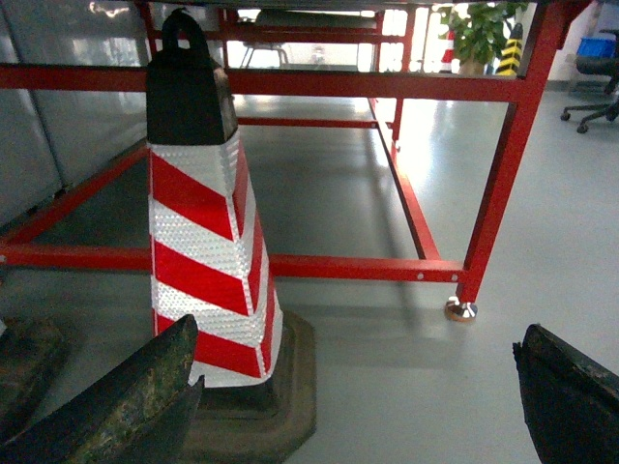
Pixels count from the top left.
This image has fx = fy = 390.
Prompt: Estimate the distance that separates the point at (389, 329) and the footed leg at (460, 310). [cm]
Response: Approximately 18.0 cm

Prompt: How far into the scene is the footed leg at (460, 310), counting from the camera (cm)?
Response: Approximately 92.4 cm

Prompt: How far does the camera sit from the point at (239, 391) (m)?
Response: Approximately 0.654 m

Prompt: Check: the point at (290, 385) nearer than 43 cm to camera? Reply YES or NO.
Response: NO

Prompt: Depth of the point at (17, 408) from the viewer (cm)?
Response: Approximately 66.7 cm

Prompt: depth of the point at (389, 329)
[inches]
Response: Approximately 35.7 in

